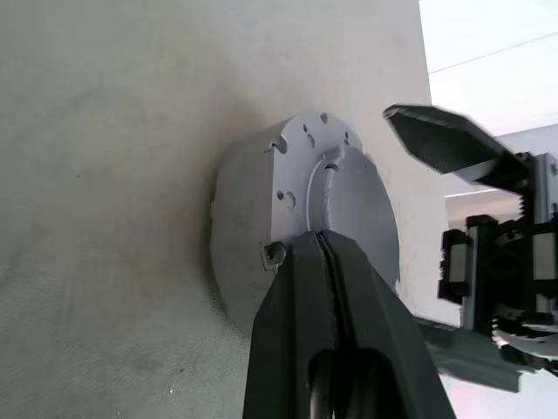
| depth at the motor housing at x=237, y=229 | 107 mm |
| nearer of point x=467, y=238 and point x=337, y=312 | Point x=337, y=312 |
| point x=159, y=83 z-depth | 119 mm |
